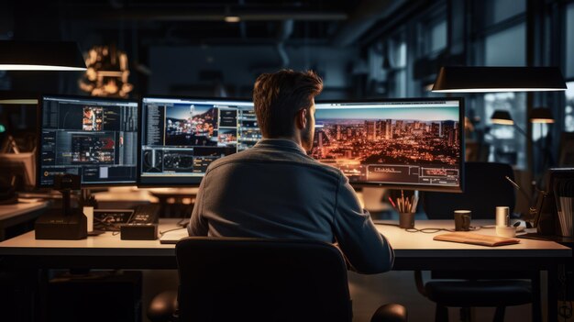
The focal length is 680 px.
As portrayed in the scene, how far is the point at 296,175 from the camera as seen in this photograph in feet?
5.77

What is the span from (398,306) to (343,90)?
16.9 metres

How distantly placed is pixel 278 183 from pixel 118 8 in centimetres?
1078

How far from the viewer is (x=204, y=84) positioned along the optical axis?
17.6 meters

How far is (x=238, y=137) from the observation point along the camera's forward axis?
313cm

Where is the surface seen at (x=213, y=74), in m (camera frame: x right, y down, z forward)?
(-1.90, -2.22, 17.58)

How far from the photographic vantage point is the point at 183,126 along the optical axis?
3053 mm

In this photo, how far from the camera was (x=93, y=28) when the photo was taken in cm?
1559

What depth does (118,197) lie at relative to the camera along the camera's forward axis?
5270mm

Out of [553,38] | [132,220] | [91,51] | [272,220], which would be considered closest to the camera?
[272,220]

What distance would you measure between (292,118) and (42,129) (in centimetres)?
141

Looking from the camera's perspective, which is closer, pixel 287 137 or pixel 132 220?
pixel 287 137

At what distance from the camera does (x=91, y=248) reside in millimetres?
2521

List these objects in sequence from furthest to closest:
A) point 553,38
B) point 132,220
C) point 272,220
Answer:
1. point 553,38
2. point 132,220
3. point 272,220

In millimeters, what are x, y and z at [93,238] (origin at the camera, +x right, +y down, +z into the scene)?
(-774, 311, 2729)

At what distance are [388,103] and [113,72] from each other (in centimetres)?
623

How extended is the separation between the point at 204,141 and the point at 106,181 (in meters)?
0.46

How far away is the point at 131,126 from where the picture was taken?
305 centimetres

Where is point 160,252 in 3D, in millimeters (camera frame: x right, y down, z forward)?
(-465, 338, 2520)

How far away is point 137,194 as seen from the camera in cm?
547

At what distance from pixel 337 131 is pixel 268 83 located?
4.10 ft

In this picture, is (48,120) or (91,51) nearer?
(48,120)
